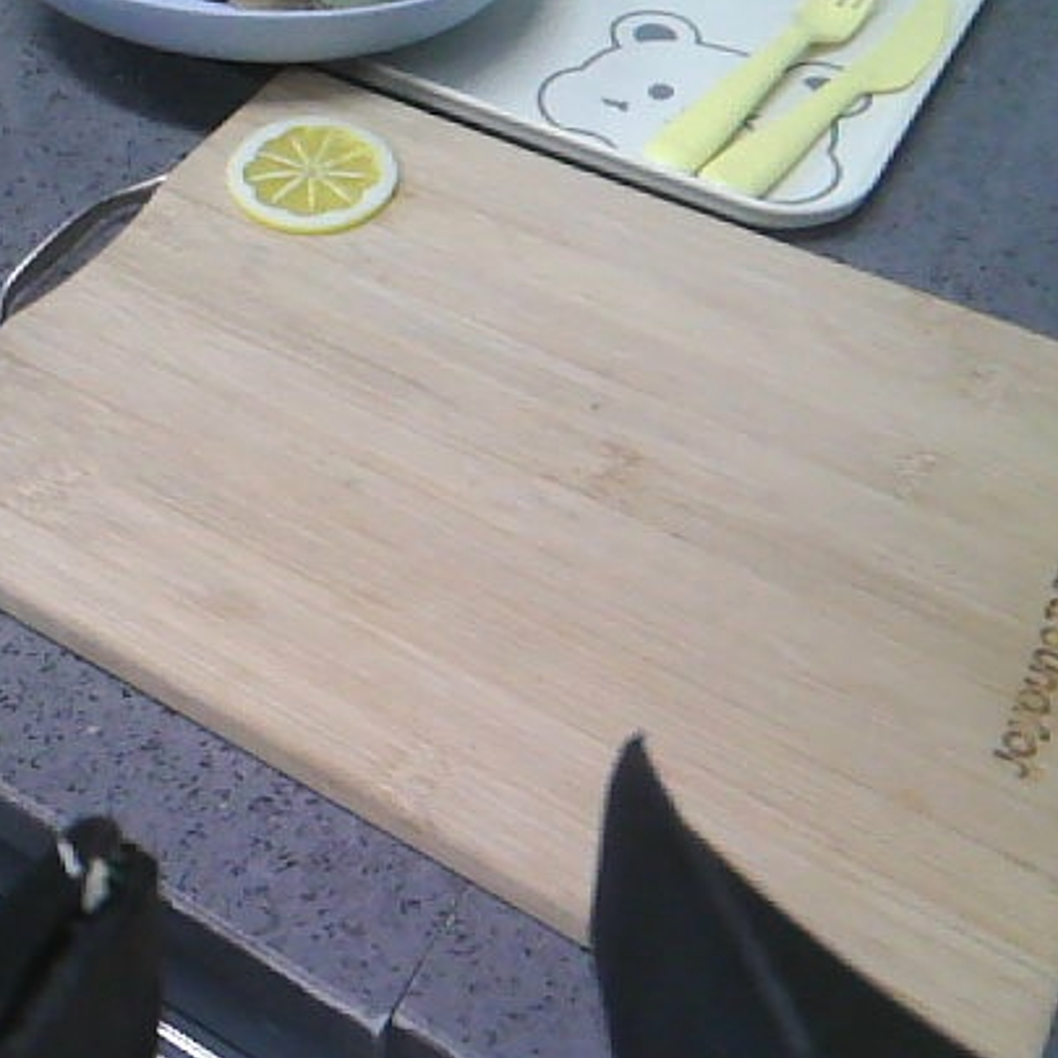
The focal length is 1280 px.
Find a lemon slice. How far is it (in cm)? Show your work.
Position in the image: (314, 173)
Edges: (225, 175), (398, 175)
Apparent span = 398 − 225 = 173 px
Physical span ≈ 5.8 cm
Depth = focal length × physical span ÷ apparent span = 1280 × 5.8 ÷ 173 = 42.9 cm
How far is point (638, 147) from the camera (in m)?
0.469
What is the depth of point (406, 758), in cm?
31.1
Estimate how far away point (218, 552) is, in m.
0.347
